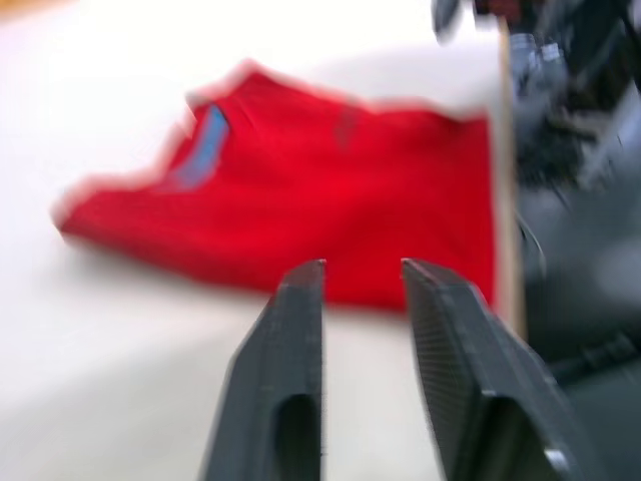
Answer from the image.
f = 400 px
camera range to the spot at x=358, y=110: 28.6 centimetres
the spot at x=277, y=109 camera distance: 28.7 centimetres
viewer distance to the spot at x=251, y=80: 31.0 centimetres
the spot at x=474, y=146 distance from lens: 26.2 centimetres
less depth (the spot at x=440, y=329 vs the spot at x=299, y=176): the spot at x=440, y=329
